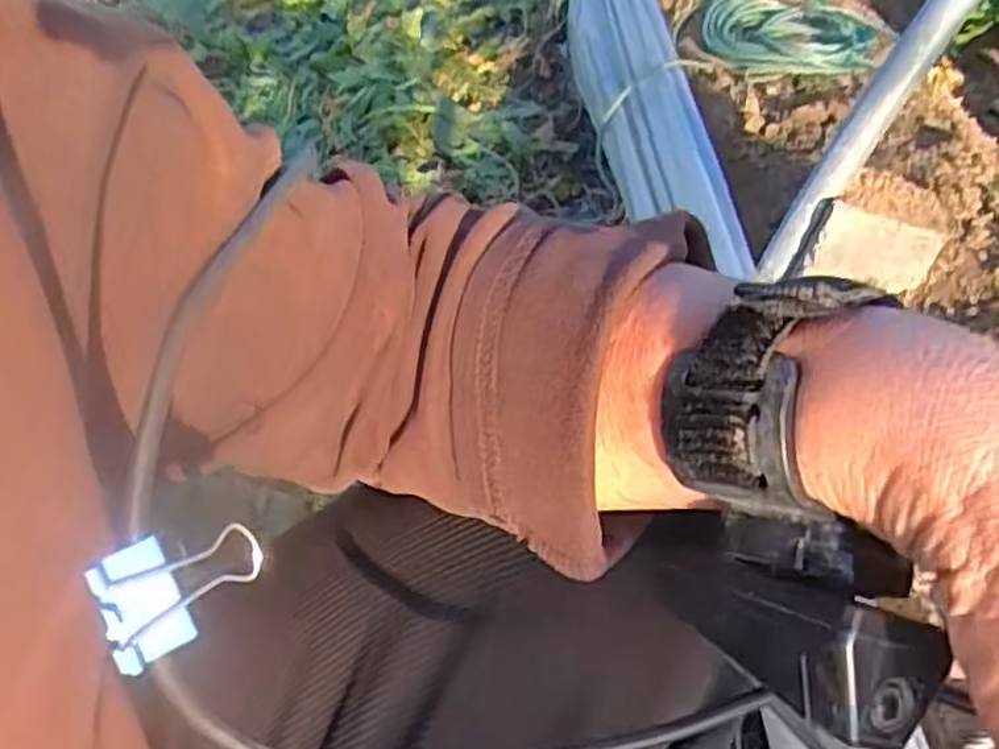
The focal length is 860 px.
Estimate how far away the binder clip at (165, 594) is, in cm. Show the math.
Opposite edges: (105, 636), (257, 539)
Real size ~ 3.9 cm
Apparent size = sqrt((257 - 105)**2 + (636 - 539)**2) = 180 px
Depth = focal length * real size / apparent size = 860 * 3.9 / 180 = 18.6 cm
